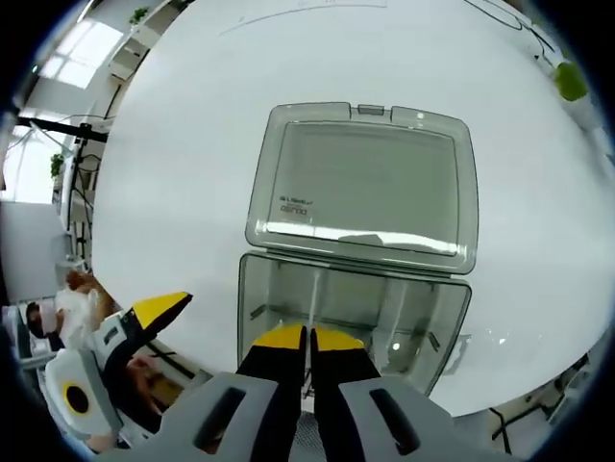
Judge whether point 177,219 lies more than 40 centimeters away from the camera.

Nope

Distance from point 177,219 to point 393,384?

26.0 centimeters

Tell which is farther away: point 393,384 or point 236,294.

Point 236,294

